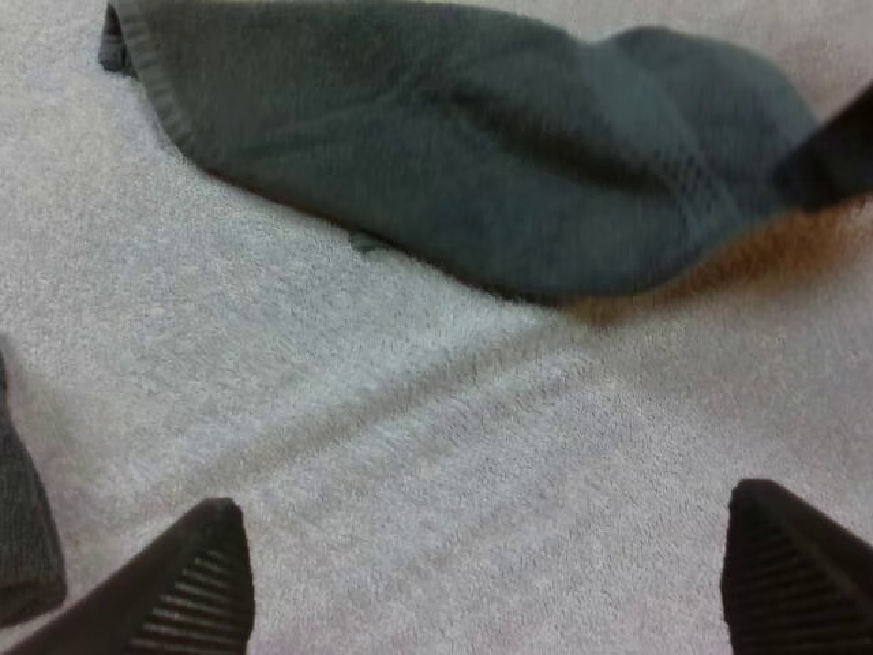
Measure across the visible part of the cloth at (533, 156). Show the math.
True size ~ 29.1 cm
Edge pixels: (157, 114), (773, 183)
Apparent size = sqrt((773 - 157)**2 + (183 - 114)**2) = 620 px
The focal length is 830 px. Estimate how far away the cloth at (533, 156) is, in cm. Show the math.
Depth = focal length * true size / apparent size = 830 * 29.1 / 620 = 39.0 cm
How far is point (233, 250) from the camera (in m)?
0.404
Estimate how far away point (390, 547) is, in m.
0.357
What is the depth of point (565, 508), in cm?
37.6
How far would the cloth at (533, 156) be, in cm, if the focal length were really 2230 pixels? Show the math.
Depth = focal length * true size / apparent size = 2230 * 29.1 / 620 = 104.7 cm
